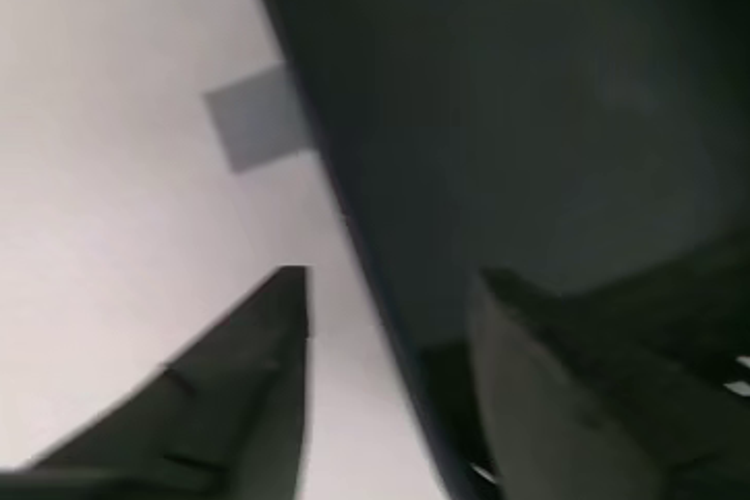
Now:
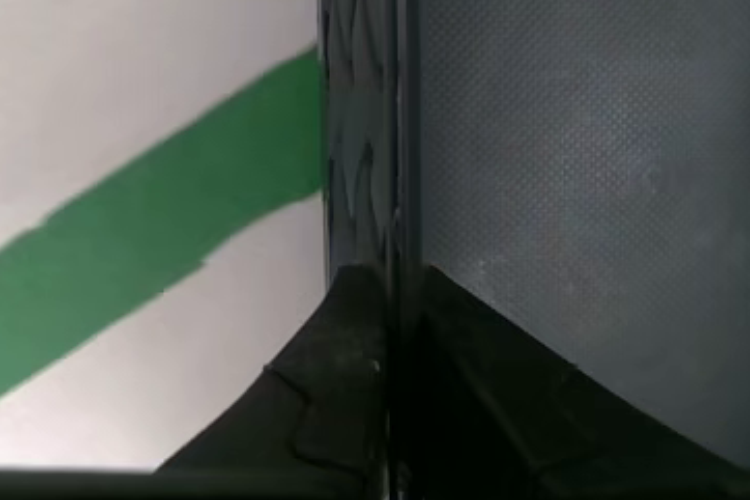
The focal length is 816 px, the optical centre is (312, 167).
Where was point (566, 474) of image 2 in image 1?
on the gripper
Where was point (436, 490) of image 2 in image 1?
on the gripper
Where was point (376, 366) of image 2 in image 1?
on the gripper
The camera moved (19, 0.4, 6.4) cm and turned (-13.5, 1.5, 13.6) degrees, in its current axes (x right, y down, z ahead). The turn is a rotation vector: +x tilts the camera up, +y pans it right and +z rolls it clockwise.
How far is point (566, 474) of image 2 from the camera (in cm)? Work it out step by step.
Same point in image 1: it moves with the camera, so can't triangulate
Depth by eye ≈ 5.6 cm
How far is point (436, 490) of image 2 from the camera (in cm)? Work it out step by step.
Same point in image 1: it moves with the camera, so can't triangulate
Depth by eye ≈ 8.4 cm
